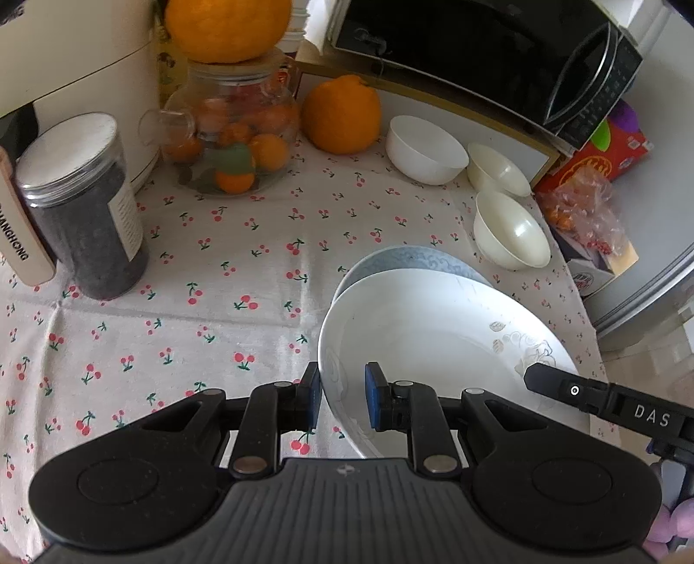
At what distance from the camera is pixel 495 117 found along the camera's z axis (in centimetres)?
43.3

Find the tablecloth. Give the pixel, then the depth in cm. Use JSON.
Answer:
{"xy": [243, 277], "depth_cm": 24.2}

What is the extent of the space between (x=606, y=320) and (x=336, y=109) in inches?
34.75

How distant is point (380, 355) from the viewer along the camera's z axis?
0.184 metres

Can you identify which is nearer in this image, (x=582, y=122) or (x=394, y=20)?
(x=394, y=20)

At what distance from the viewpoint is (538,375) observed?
166mm

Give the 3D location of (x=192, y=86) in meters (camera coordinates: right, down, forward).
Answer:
(-0.127, -0.173, 0.203)

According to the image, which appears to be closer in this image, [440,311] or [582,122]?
[440,311]

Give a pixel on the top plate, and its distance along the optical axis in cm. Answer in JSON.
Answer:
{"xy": [433, 329], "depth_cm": 20.3}

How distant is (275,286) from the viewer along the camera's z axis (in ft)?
0.809

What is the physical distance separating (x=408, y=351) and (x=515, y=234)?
278mm

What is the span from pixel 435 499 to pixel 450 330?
16.4cm

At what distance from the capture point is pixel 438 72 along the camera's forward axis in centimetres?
31.8

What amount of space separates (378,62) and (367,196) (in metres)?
0.225

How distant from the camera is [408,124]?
0.382 meters

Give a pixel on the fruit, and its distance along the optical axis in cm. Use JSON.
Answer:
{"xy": [342, 115], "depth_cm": 31.2}

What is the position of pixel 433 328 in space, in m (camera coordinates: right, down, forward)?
(0.057, 0.021, 0.203)

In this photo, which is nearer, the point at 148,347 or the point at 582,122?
the point at 148,347

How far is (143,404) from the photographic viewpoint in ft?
0.568

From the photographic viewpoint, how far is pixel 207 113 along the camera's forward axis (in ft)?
0.704
